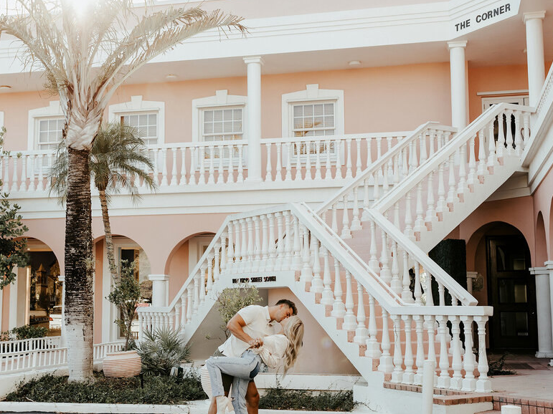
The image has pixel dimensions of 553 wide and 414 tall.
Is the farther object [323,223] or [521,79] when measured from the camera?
[521,79]

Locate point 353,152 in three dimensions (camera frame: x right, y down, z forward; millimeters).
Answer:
(1660, -1175, 16099)

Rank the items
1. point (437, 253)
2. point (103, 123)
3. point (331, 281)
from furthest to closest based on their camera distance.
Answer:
point (103, 123), point (437, 253), point (331, 281)

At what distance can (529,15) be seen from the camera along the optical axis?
14.2 meters

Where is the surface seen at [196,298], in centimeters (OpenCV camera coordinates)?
(-134, 153, 1225)

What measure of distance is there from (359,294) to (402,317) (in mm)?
864

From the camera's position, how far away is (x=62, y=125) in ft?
60.8

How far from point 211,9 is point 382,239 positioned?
875cm

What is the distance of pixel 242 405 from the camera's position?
651cm

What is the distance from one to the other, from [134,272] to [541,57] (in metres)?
10.5

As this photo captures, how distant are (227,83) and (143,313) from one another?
22.7 feet

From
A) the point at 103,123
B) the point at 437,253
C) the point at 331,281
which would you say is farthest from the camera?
the point at 103,123

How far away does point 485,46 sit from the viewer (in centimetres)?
1585

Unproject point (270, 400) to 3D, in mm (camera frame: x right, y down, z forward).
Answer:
(-85, 2496, 9481)

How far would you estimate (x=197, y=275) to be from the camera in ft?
40.6

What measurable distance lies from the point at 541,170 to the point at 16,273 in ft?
40.5

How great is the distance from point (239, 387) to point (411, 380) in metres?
2.65

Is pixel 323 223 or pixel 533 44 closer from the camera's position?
pixel 323 223

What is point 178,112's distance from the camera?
58.9 feet

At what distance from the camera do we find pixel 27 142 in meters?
18.5

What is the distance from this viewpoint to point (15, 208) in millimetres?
15293

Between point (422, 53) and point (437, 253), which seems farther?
point (422, 53)

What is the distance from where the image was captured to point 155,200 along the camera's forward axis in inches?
621
